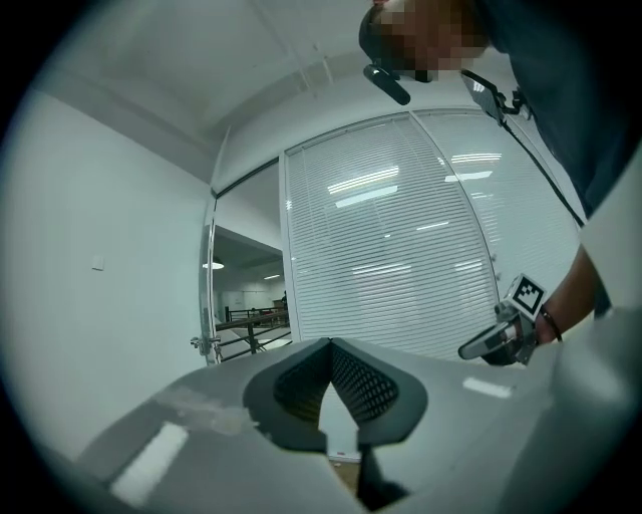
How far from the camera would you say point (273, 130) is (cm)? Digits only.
125.0
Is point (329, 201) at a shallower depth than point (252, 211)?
yes
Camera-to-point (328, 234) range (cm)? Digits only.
88.3
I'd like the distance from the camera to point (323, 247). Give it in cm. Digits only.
87.9
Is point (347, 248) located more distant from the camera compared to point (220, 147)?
no
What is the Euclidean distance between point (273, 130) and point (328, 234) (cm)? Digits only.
135.9
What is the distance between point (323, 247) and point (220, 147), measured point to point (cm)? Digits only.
234.0
